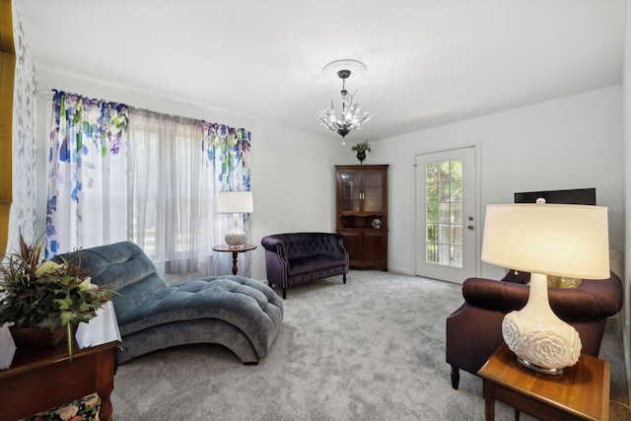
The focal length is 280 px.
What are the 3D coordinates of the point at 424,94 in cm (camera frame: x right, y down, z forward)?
(125, -134, 318)

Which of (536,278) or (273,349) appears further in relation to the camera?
(273,349)

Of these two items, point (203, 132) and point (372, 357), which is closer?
point (372, 357)

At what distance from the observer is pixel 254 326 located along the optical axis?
2.10 meters

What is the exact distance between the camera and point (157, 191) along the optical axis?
10.5 feet

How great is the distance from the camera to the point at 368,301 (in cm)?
350

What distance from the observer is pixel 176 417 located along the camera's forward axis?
158 centimetres

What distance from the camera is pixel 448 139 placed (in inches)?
172

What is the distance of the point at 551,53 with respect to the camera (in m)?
2.34

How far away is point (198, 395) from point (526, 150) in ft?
14.4

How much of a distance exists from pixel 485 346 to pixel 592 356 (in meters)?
0.46

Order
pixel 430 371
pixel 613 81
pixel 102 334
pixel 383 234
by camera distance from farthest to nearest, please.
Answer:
pixel 383 234
pixel 613 81
pixel 430 371
pixel 102 334

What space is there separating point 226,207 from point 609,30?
3.71 meters

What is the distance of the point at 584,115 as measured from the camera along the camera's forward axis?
3.17 m

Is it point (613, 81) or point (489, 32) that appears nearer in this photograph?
point (489, 32)

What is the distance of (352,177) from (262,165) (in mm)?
1818

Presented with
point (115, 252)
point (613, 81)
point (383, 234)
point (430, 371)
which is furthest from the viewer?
point (383, 234)

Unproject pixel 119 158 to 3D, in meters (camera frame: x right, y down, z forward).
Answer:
(-2.09, -0.56, 2.96)

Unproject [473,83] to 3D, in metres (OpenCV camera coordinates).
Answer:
(1.66, -1.33, 2.90)

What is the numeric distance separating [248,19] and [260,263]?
3170mm

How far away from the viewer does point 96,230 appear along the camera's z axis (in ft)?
9.22

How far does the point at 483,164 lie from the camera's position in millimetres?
3994

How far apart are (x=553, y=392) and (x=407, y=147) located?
4312 millimetres
